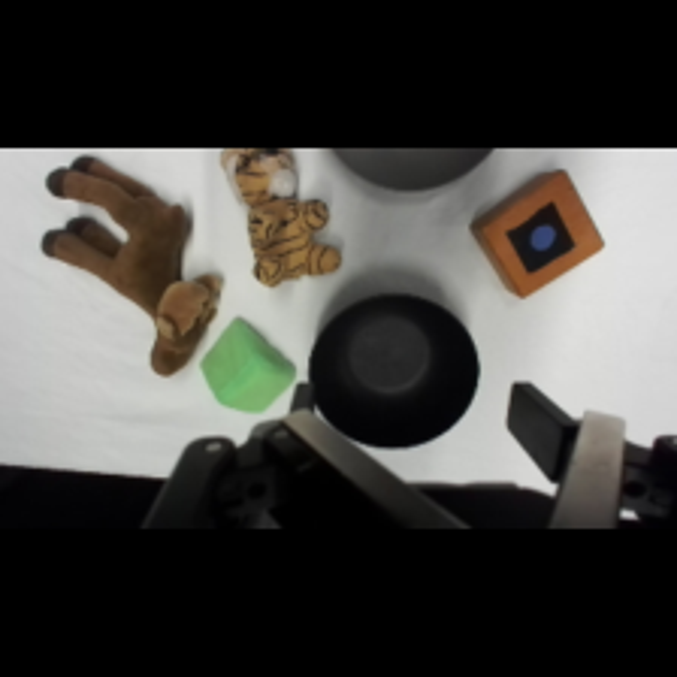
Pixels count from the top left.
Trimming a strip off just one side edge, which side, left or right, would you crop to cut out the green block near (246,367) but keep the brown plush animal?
right
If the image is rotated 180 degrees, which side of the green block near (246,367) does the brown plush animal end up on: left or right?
right
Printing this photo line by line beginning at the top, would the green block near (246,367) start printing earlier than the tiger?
no
